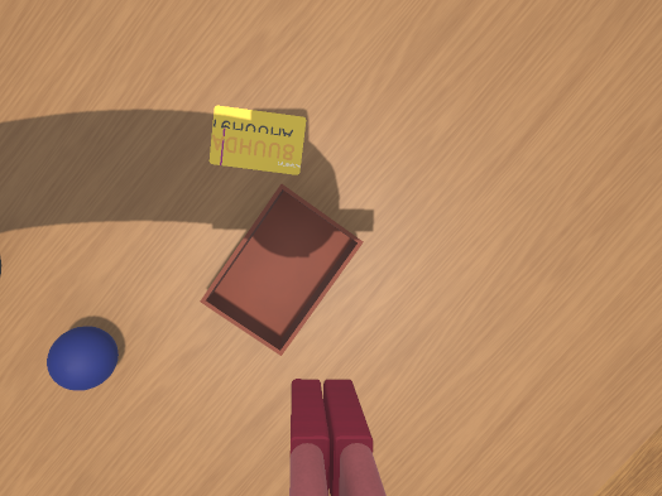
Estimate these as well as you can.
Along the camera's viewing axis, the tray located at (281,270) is 39.1 cm out.
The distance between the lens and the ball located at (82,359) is 33.4 cm.
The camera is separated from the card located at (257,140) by 38.0 cm.
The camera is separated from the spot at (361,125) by 38.7 cm.
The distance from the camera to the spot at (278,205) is 38.5 cm.
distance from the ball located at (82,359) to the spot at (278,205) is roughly 21.8 cm
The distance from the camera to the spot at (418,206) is 39.9 cm.
